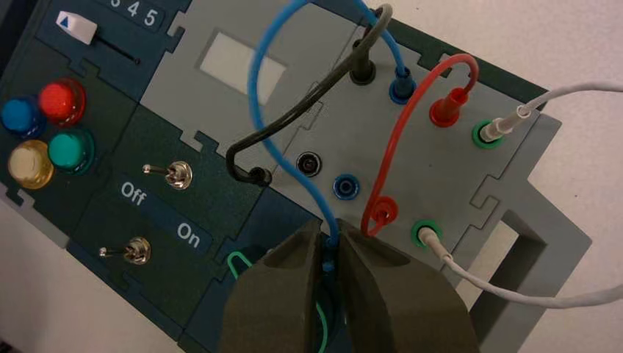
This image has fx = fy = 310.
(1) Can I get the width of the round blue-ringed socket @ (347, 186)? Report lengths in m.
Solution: 0.014 m
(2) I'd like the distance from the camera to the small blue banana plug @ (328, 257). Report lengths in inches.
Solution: 5.1 in
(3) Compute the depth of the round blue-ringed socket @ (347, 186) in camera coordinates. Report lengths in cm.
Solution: 16.3 cm
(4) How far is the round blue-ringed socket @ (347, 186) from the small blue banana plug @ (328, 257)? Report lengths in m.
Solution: 0.046 m
